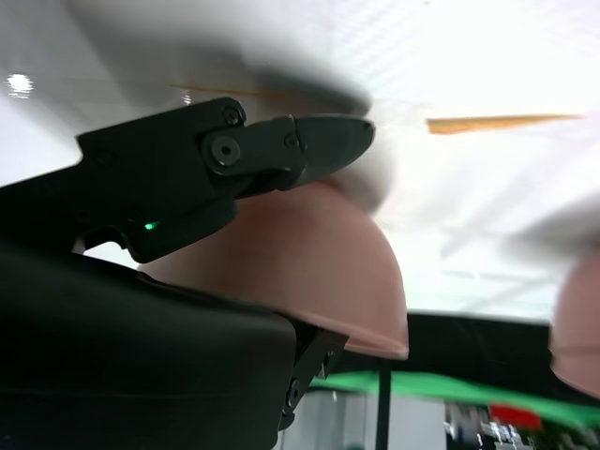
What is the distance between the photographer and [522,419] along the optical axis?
784 millimetres

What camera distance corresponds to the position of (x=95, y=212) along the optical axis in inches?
2.71

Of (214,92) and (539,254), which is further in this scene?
(539,254)

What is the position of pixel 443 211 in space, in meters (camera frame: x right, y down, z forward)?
(0.077, -0.009, 0.202)

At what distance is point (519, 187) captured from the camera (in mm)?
169

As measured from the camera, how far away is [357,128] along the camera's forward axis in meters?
0.11

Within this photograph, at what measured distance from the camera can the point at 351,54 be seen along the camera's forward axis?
0.10 metres

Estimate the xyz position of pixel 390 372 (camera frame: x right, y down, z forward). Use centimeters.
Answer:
(19.2, 31.8, 80.6)

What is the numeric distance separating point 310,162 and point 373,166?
0.07m

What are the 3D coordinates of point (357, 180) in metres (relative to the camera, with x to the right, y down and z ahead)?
(0.024, -0.021, 0.164)

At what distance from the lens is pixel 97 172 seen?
0.229ft

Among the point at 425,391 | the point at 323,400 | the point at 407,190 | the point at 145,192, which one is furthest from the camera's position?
the point at 323,400

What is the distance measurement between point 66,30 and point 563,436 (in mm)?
4075

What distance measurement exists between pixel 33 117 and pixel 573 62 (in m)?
0.19

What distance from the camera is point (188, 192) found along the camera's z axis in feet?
0.26

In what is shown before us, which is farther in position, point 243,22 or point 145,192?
point 243,22

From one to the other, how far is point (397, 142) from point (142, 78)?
94 millimetres

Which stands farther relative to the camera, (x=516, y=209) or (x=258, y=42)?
(x=516, y=209)

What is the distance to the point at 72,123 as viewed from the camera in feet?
0.48

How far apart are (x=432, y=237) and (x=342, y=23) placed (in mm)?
175

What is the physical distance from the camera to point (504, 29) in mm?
93

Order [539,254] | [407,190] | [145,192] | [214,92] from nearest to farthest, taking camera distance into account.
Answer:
[145,192] → [214,92] → [407,190] → [539,254]

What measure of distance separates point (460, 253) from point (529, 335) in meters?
0.69
